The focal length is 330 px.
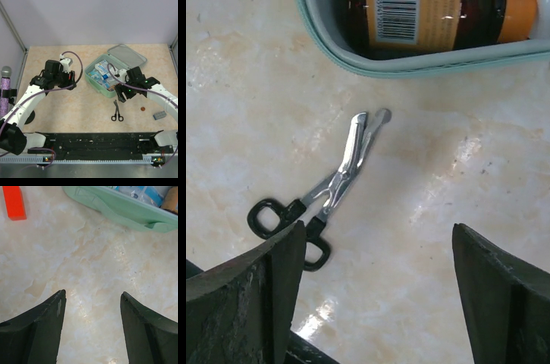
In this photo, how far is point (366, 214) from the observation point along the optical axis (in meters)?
0.26

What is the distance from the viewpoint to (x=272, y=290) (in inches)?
4.10

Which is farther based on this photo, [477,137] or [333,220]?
[333,220]

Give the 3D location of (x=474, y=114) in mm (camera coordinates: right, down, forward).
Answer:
(75, -47, 226)

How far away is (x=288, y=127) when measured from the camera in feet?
0.81

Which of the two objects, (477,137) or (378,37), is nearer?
(378,37)

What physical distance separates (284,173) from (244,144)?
0.04 meters

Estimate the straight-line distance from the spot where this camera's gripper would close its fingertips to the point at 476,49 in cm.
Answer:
9.1

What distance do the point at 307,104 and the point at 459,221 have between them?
0.472 feet

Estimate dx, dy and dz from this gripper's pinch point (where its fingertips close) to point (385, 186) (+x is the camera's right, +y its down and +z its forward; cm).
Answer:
(0.8, -1.8, 10.2)

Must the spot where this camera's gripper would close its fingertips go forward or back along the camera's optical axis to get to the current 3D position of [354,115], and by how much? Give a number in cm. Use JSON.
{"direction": "forward", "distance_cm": 8.8}

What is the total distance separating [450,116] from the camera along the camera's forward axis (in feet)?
0.75

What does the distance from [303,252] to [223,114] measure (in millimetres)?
154

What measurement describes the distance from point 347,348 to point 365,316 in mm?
42

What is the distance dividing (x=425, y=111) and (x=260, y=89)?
119mm

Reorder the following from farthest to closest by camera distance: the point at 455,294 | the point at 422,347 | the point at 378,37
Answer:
the point at 422,347, the point at 455,294, the point at 378,37

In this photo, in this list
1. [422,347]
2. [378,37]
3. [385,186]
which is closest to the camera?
[378,37]

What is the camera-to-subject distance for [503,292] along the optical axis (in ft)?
0.27

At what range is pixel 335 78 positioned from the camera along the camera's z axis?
0.23m

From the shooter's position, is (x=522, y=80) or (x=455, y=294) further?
(x=455, y=294)

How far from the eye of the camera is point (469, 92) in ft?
0.73

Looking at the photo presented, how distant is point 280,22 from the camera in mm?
225

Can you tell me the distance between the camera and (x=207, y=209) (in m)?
0.28

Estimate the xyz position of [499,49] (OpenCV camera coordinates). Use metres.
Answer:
(0.057, -0.057, 0.138)

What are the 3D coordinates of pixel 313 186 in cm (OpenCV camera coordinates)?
(-4.2, 0.3, 25.8)

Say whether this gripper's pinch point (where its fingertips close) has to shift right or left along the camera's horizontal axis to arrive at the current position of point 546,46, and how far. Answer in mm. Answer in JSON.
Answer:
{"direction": "right", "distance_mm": 71}
